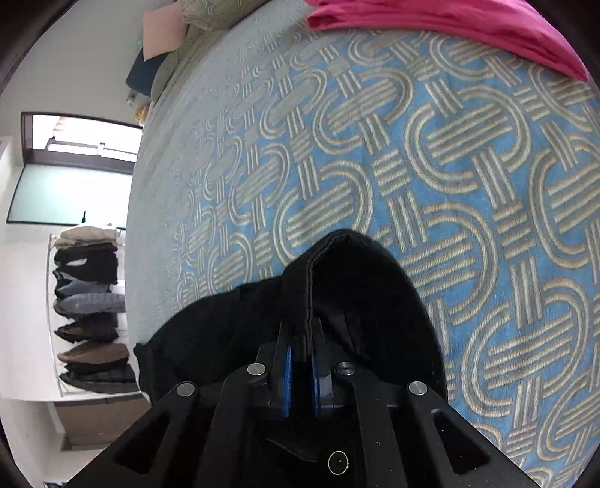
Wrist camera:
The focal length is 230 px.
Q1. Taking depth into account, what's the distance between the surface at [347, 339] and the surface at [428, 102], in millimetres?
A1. Around 155mm.

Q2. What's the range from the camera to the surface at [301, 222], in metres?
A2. Around 0.168m.

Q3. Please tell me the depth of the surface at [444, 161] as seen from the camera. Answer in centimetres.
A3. Around 10.0cm.

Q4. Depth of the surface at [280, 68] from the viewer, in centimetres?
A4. Around 18.0cm.

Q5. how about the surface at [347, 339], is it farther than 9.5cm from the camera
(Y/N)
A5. Y.

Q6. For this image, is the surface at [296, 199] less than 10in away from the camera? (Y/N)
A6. Y.

